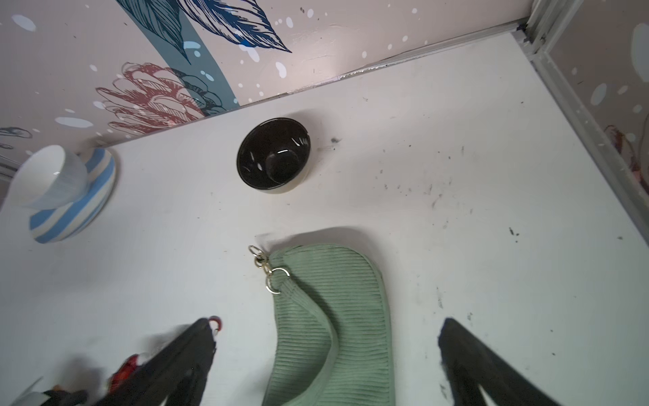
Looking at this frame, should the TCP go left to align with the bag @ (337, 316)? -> No
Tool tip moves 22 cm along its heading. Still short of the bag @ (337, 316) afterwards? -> No
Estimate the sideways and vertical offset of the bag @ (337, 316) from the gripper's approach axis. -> Right by 1.3 cm, then down by 15.9 cm
